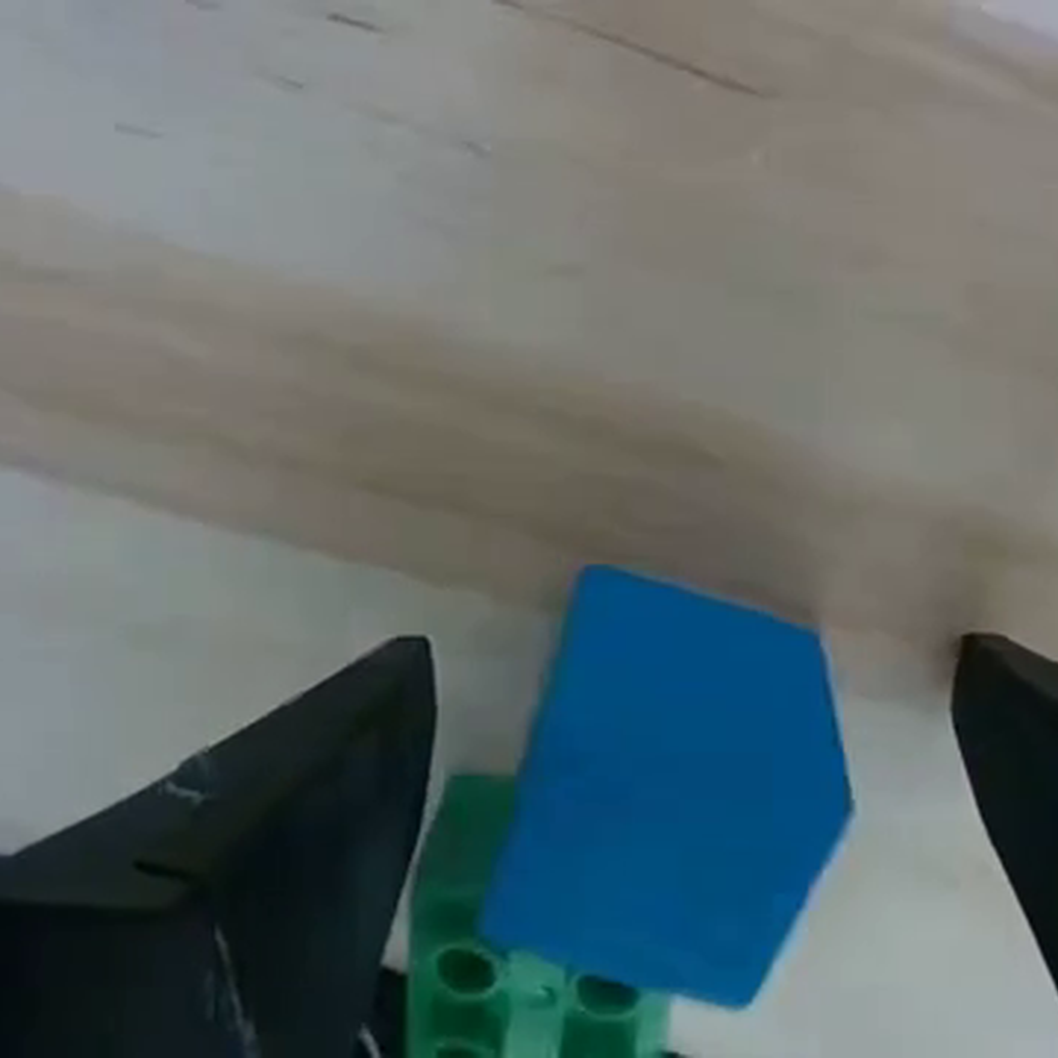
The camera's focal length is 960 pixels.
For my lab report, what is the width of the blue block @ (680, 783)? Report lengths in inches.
1.3 in

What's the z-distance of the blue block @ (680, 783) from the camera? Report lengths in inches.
3.7 in

